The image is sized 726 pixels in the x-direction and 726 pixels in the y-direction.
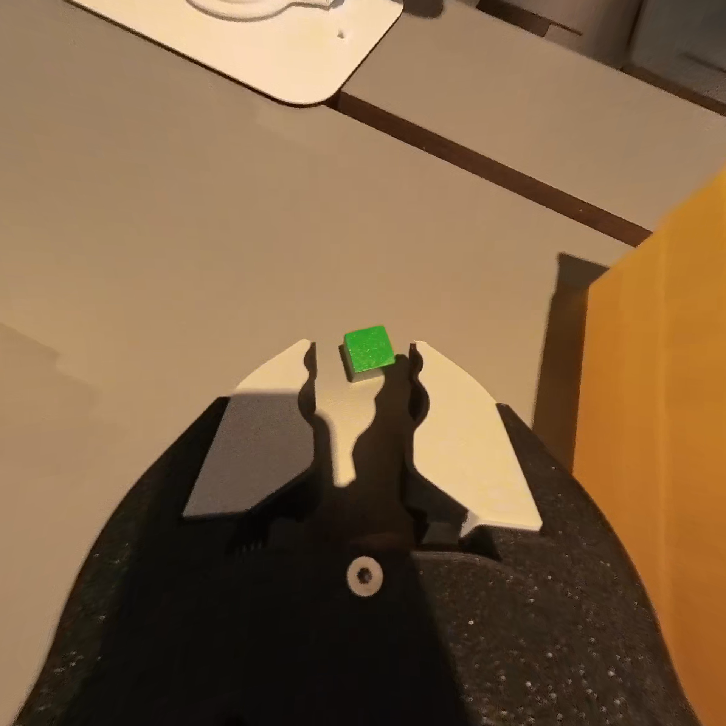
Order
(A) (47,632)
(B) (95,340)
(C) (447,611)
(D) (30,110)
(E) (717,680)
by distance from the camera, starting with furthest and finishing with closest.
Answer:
(D) (30,110), (B) (95,340), (A) (47,632), (E) (717,680), (C) (447,611)

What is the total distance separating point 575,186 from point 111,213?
0.973 ft

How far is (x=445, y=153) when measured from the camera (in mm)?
211

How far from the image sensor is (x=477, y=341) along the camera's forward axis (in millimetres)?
171

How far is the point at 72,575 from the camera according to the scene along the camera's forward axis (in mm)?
122

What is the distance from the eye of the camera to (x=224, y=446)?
7.5 cm

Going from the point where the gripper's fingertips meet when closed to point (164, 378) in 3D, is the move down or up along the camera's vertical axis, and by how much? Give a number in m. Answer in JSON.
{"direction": "down", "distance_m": 0.018}

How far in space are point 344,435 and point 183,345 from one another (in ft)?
0.304

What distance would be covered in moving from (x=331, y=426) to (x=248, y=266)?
100 millimetres

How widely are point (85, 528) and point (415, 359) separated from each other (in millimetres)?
153

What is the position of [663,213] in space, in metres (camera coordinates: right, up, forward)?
(0.212, 0.105, 0.215)

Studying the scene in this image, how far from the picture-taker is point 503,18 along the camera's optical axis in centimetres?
104.3

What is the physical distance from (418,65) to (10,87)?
0.271 m

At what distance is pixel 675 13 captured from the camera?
107.2cm

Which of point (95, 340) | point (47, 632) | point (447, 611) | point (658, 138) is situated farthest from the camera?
point (658, 138)

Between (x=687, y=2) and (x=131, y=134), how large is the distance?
1985mm

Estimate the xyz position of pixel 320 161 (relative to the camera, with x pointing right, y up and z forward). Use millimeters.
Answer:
(-28, 130, 197)

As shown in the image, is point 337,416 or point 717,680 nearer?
point 717,680

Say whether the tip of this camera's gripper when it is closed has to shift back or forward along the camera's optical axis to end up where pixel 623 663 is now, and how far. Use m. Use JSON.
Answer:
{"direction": "back", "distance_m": 0.100}

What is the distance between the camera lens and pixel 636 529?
11.1 centimetres

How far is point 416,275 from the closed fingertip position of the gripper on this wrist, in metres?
0.063

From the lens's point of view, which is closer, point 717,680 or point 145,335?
point 717,680

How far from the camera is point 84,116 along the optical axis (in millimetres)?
188

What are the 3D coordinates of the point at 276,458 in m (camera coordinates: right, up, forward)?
(-0.020, -0.023, 0.072)

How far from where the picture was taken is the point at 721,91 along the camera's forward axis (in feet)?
3.159

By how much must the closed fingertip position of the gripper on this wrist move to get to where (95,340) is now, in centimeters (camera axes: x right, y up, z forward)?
(-13.1, 0.0, 0.7)
